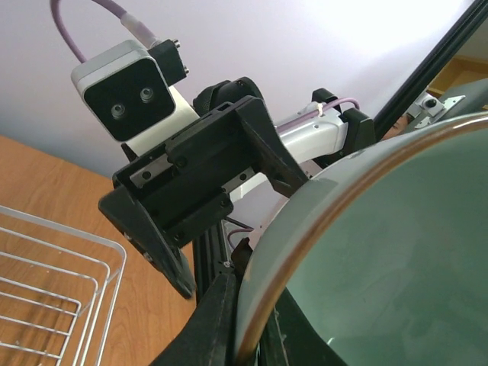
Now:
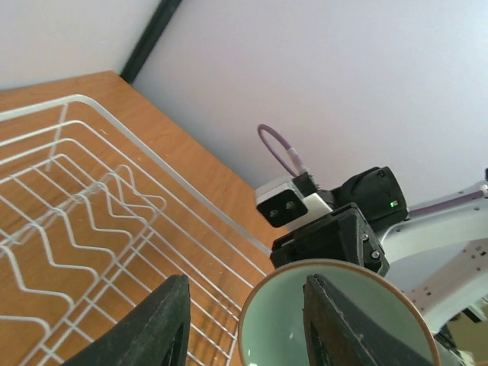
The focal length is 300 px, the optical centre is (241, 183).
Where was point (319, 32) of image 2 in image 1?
out of view
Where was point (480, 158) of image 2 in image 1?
[299, 90]
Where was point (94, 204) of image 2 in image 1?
out of view
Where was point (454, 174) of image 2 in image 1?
[284, 109]
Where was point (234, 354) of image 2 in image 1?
[69, 351]
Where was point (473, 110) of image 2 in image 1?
[279, 46]
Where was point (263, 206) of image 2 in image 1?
moved
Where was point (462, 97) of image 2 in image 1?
[266, 35]
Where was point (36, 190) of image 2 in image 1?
out of view
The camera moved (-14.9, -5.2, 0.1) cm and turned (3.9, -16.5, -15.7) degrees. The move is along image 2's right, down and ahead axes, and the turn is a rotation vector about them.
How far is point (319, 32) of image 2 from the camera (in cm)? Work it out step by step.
Same point in image 1: out of view, so can't triangulate
Estimated depth ≈ 64.9 cm
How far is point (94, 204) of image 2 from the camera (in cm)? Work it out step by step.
Same point in image 1: out of view, so can't triangulate
Estimated depth ≈ 42.9 cm
